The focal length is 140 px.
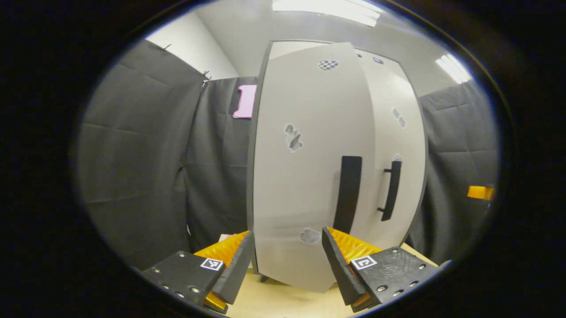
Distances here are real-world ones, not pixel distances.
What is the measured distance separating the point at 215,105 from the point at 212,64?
99.4 cm

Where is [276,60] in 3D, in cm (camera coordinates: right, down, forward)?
(-2.2, -36.1, 33.9)

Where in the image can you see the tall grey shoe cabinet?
(309, 176)

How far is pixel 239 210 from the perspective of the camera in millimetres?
852

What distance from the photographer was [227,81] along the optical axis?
0.94m

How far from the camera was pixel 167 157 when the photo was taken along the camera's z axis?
679 millimetres

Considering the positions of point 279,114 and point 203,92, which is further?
point 203,92

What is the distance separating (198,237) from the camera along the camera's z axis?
773 millimetres

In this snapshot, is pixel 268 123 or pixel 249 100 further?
pixel 249 100

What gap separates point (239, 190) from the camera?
865 mm

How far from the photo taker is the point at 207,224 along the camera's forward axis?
804mm

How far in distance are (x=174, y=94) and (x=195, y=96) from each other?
227mm

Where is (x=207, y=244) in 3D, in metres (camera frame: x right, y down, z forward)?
(-0.582, 0.726, 0.777)

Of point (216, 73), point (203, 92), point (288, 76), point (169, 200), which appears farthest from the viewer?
point (216, 73)

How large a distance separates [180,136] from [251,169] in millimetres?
806

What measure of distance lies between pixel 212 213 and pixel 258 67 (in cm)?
234.6

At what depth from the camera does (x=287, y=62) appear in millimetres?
326

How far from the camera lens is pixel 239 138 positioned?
90.6cm
